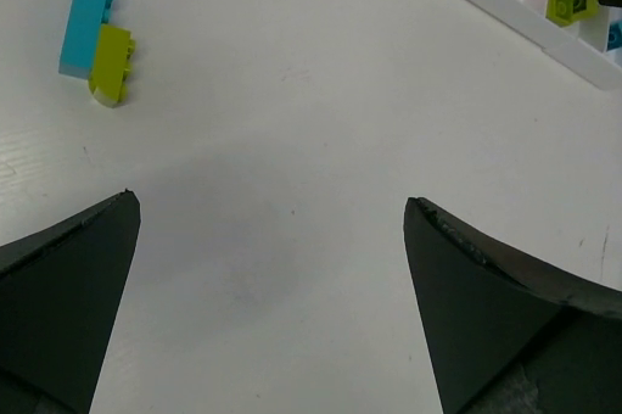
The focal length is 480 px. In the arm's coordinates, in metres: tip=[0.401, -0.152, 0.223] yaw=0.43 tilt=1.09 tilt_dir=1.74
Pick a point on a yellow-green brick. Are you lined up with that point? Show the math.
Yellow-green brick: pixel (111, 62)
Spot straight below the gripper: (151, 209)
Error right in the image ≈ -0.037 m
Error up in the image ≈ 0.092 m
Image right, in the arm's axes = (cos(yaw), sin(yaw)) = (cos(0.43), sin(0.43)) = (0.909, 0.417)
Image up, in the arm's axes = (-sin(yaw), cos(yaw)) = (-0.417, 0.909)
Move = error right × image right + error up × image up = -0.037 × (0.909, 0.417) + 0.092 × (-0.417, 0.909) = (-0.072, 0.068) m
Goal = tip + move = (0.401, -0.152) + (-0.072, 0.068) = (0.329, -0.084) m
Length of the move = √((-0.072)² + 0.068²) = 0.099 m
Lined up (within 0.02 m)? 0.099 ≥ 0.02, so no
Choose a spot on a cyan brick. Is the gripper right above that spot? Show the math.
Cyan brick: pixel (87, 38)
Spot straight below the gripper: (151, 209)
Error right in the image ≈ -0.052 m
Error up in the image ≈ 0.105 m
Image right, in the arm's axes = (cos(yaw), sin(yaw)) = (cos(0.43), sin(0.43)) = (0.909, 0.417)
Image up, in the arm's axes = (-sin(yaw), cos(yaw)) = (-0.417, 0.909)
Move = error right × image right + error up × image up = -0.052 × (0.909, 0.417) + 0.105 × (-0.417, 0.909) = (-0.091, 0.074) m
Goal = tip + move = (0.401, -0.152) + (-0.091, 0.074) = (0.310, -0.078) m
Length of the move = √((-0.091)² + 0.074²) = 0.117 m
Lined up (within 0.02 m)? 0.117 ≥ 0.02, so no
